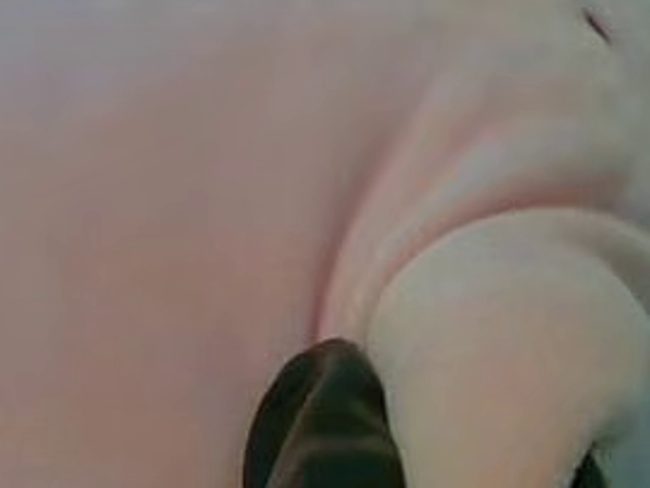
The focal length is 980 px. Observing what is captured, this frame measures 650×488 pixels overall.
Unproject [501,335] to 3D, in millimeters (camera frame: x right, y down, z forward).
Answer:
(13, 7, 74)

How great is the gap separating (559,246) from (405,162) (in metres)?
0.026

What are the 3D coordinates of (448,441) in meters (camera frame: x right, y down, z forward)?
(0.009, 0.014, 0.066)

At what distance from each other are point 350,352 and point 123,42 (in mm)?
63

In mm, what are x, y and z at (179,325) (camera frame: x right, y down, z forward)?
(-16, 9, 110)

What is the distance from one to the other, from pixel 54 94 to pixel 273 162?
30mm

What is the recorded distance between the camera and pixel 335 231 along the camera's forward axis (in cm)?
11.9

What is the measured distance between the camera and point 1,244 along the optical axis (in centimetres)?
11.4

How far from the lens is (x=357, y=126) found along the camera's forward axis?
126 millimetres

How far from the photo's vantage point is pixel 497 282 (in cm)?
8.4

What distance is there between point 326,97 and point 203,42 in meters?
0.019

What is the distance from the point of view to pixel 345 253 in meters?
0.117

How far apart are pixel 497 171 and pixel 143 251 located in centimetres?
4.3

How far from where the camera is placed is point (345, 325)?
0.112m

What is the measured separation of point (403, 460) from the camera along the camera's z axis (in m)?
0.068

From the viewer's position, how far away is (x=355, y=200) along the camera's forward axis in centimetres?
12.0

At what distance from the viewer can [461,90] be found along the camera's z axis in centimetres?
12.8

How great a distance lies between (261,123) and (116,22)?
2.6cm
